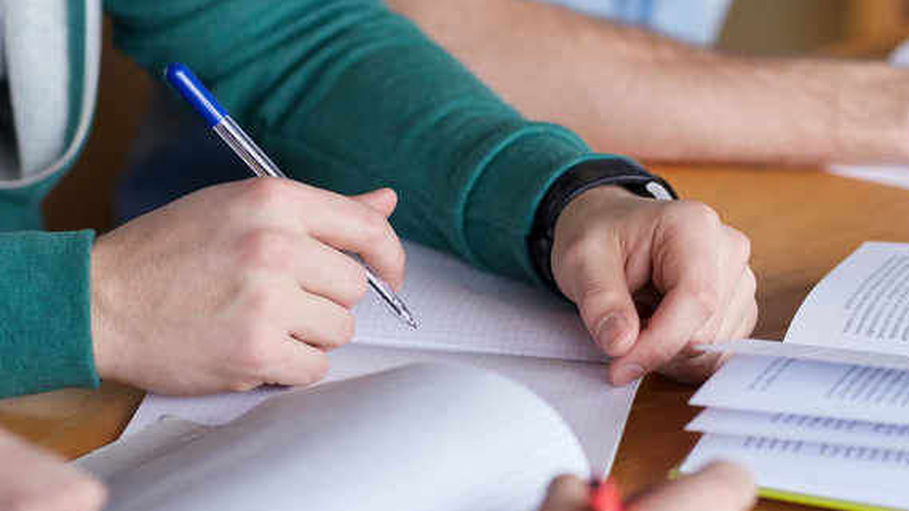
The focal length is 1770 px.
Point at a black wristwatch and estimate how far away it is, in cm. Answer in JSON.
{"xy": [579, 187], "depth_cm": 67.2}
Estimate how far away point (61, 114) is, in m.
0.757
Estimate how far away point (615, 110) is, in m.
0.848
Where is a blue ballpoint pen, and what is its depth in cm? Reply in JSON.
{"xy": [261, 163], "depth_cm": 65.0}
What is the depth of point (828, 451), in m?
0.568
